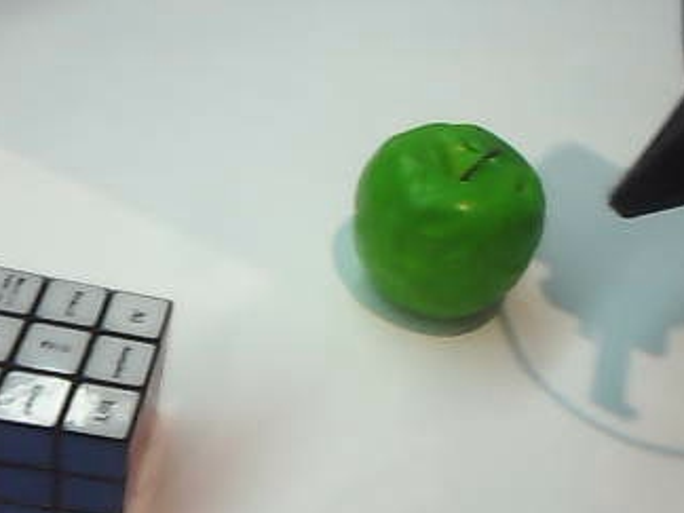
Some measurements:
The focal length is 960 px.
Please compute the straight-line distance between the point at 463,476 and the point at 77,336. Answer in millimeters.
150 millimeters
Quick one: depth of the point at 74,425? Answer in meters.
0.269 meters
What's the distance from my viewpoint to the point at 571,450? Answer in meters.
0.374 meters
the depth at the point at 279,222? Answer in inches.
17.2 inches
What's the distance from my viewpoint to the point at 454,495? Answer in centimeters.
34.8 centimeters
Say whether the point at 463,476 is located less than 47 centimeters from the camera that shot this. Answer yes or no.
yes
